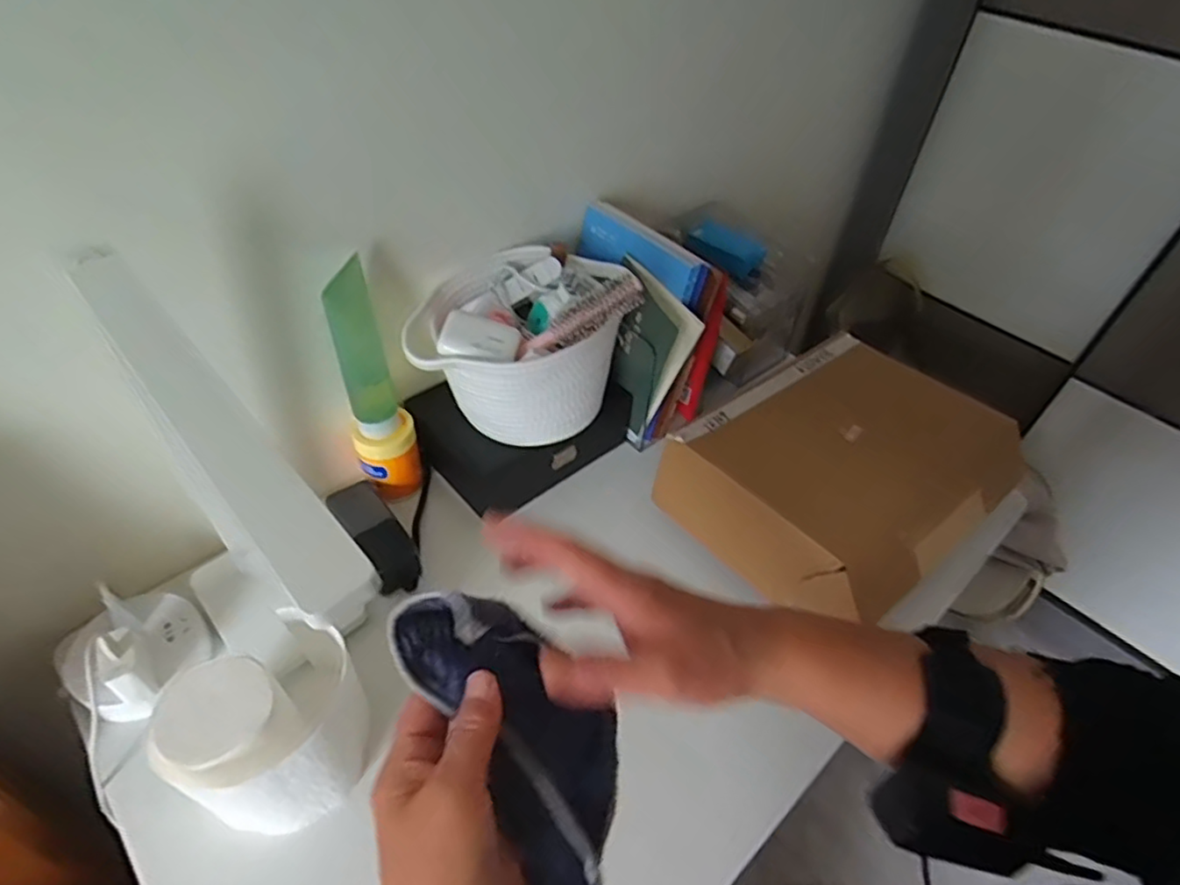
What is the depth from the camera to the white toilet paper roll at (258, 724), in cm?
55.1
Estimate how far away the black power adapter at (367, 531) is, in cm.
74.5
